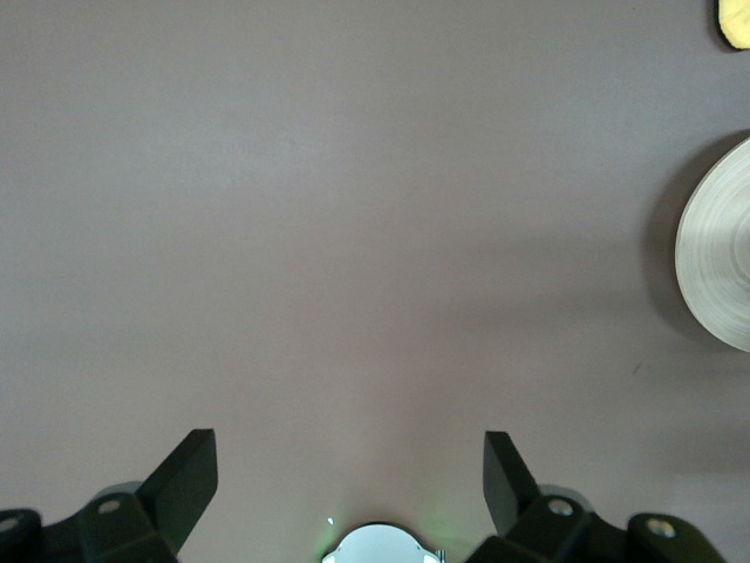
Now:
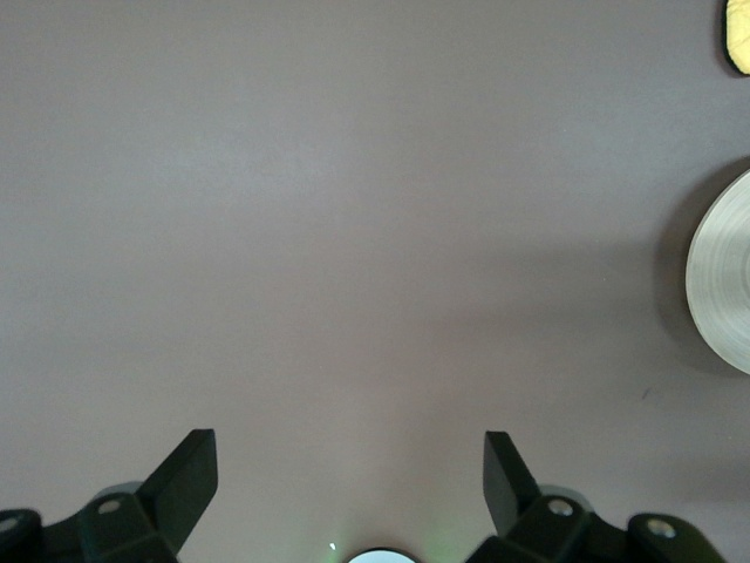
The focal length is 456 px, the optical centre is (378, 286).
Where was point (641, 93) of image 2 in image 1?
[633, 69]
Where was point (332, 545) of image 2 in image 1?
[330, 520]
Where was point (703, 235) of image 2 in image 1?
[693, 210]
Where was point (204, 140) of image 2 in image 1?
[196, 121]
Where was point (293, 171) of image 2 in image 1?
[286, 152]
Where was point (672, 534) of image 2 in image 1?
on the gripper
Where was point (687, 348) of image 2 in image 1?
[677, 324]
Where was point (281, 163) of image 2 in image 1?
[274, 144]
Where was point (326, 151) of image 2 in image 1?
[318, 132]
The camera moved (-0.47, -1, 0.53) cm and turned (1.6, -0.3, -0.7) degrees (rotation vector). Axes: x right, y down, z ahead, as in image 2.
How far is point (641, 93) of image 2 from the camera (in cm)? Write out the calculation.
In image 1: (633, 69)
Lens distortion: small
Without the rotation = (633, 69) rotated by (-1.6, 0.3, 0.7) degrees = (635, 87)
Disparity in x = 635 - 641 = -6 px, too small to triangulate
Depth by eye ~ 56.6 cm
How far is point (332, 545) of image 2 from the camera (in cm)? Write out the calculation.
In image 1: (330, 520)
Lens distortion: small
Without the rotation = (330, 520) rotated by (-1.6, 0.3, 0.7) degrees = (329, 536)
Disparity in y = 536 - 545 = -9 px, too small to triangulate
Depth by eye ~ 70.1 cm
